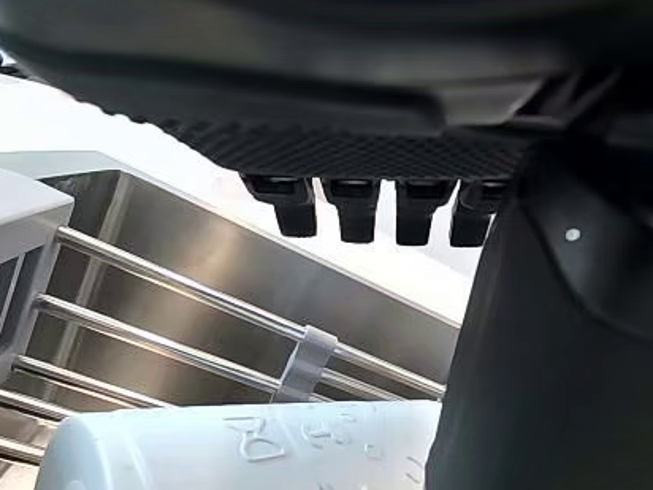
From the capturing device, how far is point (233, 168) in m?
0.083

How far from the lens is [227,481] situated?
85mm

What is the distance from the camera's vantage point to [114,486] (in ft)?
0.256

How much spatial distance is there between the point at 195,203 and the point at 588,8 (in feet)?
1.012

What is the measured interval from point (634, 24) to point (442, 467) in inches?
2.09

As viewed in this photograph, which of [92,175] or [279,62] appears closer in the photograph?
[279,62]

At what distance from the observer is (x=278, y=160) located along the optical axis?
7.9cm

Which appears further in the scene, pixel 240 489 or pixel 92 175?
pixel 92 175

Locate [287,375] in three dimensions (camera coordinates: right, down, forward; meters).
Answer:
(-0.018, 0.062, 0.224)

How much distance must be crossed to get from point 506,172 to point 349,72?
0.109 ft

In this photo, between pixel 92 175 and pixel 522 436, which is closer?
pixel 522 436

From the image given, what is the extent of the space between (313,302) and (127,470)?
0.842 feet

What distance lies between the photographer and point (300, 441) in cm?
9.3

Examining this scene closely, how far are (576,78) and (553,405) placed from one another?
0.033 m

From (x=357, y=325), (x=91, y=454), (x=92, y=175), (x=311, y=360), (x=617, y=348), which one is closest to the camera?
(x=617, y=348)

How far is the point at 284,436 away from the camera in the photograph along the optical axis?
93mm

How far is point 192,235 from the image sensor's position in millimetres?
328

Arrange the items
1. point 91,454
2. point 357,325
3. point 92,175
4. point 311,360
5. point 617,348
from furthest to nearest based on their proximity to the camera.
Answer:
point 357,325 > point 92,175 > point 311,360 > point 91,454 > point 617,348

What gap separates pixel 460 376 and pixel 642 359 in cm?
2.3

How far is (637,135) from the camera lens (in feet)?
0.151

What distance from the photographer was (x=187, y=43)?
4.9cm

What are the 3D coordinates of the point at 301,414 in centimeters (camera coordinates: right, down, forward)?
(-0.5, 3.6, 9.7)

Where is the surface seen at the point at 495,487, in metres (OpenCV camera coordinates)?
(0.019, 0.028, 0.050)
